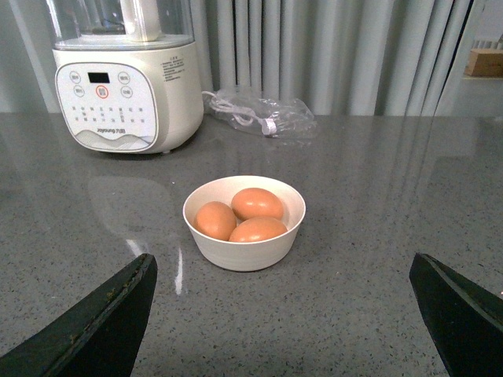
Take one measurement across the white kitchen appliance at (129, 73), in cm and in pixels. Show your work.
Physical size ≈ 21.4 cm
Edge pixels: (56, 81), (197, 66)
Size in the image = √((197 − 56)² + (81 − 66)²) = 142 px
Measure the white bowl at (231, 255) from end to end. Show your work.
Physical size ≈ 11.0 cm
Edge pixels: (186, 223), (299, 223)
Size in the image = 299 − 186 = 113 px
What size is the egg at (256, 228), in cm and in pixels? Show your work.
Physical size ≈ 4.9 cm
Edge pixels: (231, 233), (283, 224)
Size in the image = √((283 − 231)² + (233 − 224)²) = 53 px
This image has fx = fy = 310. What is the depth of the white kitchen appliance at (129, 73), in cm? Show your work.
Depth = focal length × physical size / size in the image = 310 × 21.4 / 142 = 46.7 cm
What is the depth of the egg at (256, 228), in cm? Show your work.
Depth = focal length × physical size / size in the image = 310 × 4.9 / 53 = 28.7 cm
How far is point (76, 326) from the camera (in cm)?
6.7
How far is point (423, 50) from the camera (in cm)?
64.6
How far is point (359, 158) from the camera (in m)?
0.514
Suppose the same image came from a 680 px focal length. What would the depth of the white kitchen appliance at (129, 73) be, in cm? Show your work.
Depth = focal length × physical size / size in the image = 680 × 21.4 / 142 = 102.5 cm
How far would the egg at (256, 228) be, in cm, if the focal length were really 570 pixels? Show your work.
Depth = focal length × physical size / size in the image = 570 × 4.9 / 53 = 52.7 cm
